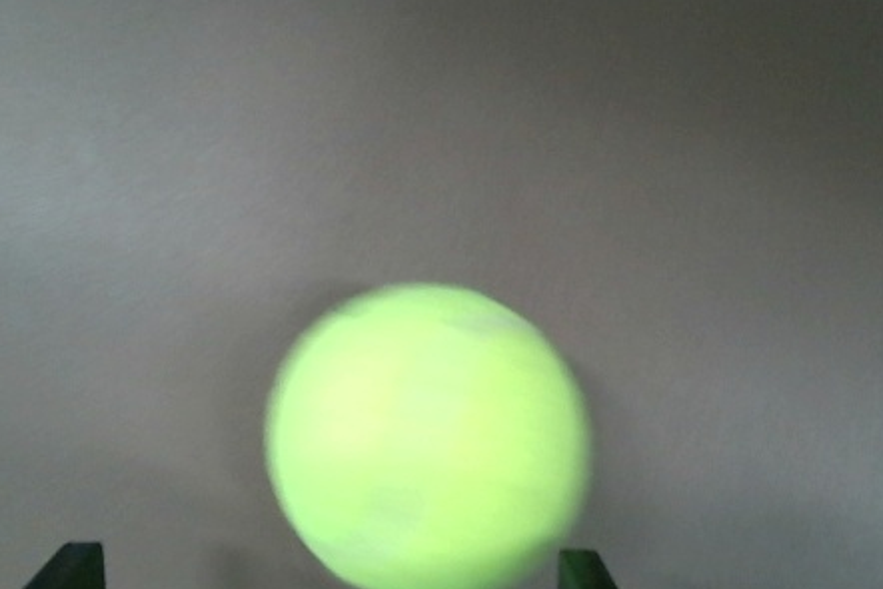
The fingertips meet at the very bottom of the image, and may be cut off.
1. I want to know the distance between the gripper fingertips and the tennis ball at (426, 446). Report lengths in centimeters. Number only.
3.2
